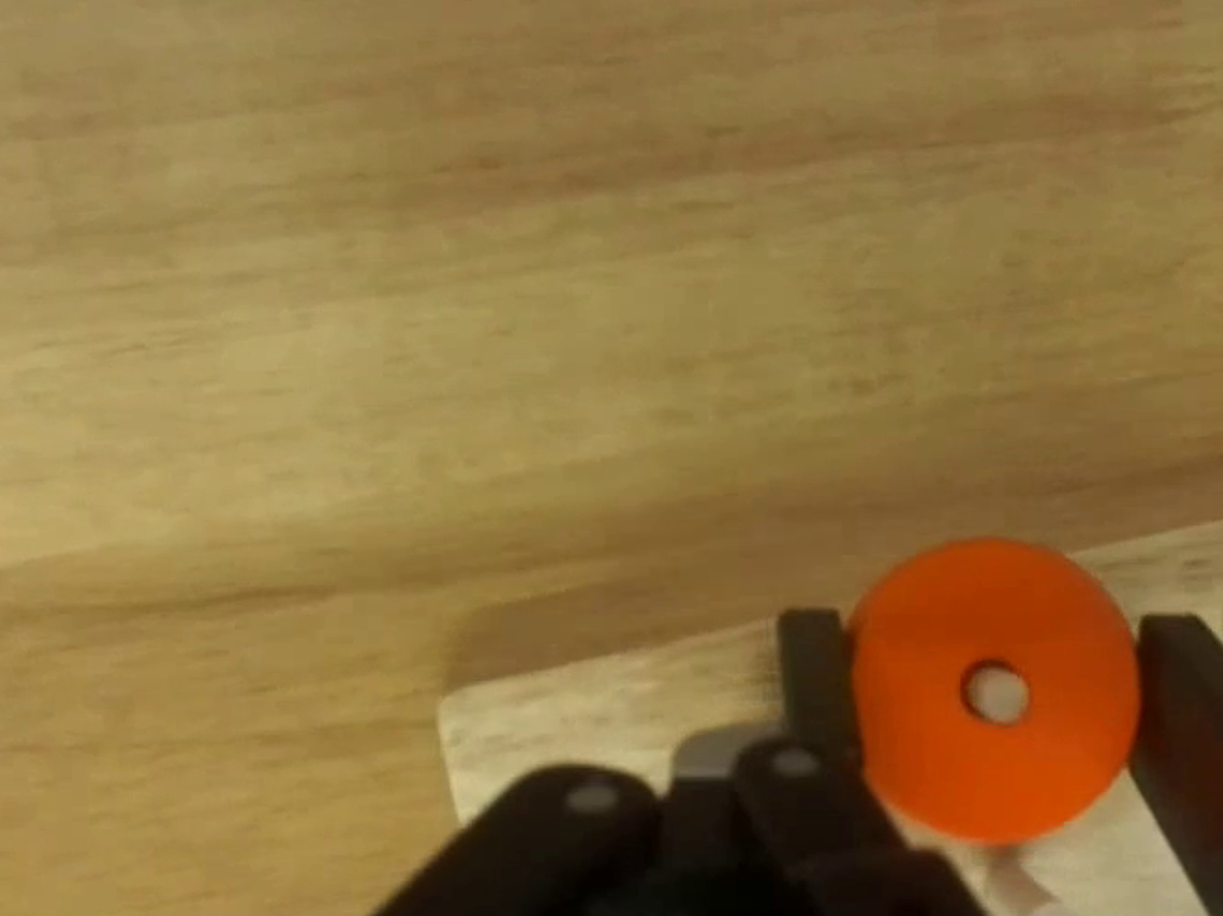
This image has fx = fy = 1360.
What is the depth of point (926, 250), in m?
0.188
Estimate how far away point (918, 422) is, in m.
0.188
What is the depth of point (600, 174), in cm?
18.3
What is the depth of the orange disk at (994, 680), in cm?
16.3
